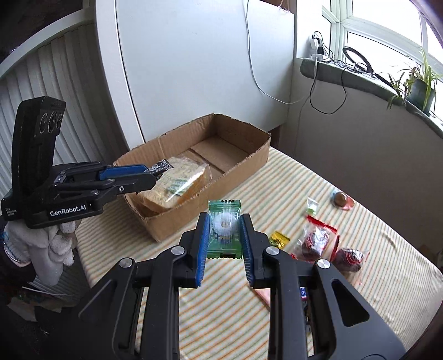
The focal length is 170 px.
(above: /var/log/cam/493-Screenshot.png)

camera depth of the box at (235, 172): 251 millimeters
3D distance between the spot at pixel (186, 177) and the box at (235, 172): 75 millimeters
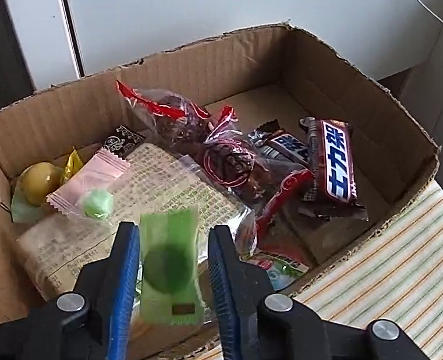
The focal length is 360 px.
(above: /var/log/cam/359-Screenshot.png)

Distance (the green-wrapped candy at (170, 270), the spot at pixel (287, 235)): 121 millimeters
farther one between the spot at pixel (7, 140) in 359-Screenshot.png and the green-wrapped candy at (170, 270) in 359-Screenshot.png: the spot at pixel (7, 140) in 359-Screenshot.png
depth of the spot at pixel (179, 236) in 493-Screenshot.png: 229 millimeters
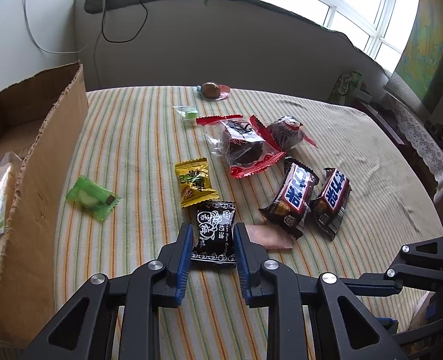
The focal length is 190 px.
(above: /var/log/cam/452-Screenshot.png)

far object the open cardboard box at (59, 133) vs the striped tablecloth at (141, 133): the striped tablecloth
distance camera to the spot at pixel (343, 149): 247 millimeters
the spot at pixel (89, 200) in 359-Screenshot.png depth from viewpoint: 171 millimeters
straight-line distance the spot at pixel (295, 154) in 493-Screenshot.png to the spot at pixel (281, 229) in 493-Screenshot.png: 627 millimeters
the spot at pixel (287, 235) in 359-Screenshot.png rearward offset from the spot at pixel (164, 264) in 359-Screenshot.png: 105 millimeters
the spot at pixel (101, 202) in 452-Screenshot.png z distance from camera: 123 millimeters
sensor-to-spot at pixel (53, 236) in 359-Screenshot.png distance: 168 millimeters
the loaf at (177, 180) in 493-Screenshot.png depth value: 252 millimeters
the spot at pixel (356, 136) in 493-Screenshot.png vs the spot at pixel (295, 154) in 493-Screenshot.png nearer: the spot at pixel (356, 136) in 493-Screenshot.png
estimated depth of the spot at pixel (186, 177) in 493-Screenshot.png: 254 millimeters
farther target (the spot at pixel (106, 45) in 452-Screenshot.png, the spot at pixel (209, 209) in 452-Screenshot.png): the spot at pixel (106, 45) in 452-Screenshot.png
